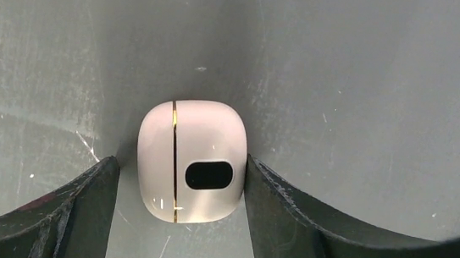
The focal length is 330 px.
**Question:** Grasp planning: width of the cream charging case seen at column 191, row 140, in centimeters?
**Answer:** 4.4 centimeters

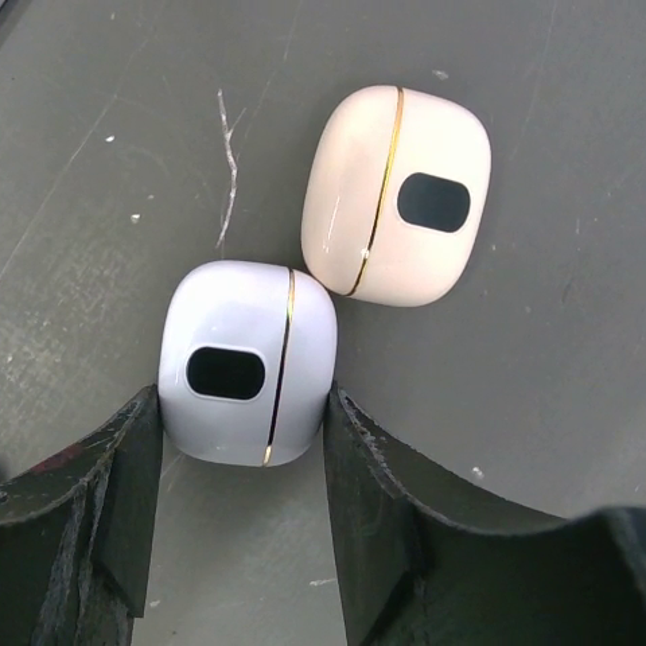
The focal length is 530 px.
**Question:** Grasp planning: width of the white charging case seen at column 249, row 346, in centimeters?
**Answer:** 4.3 centimeters

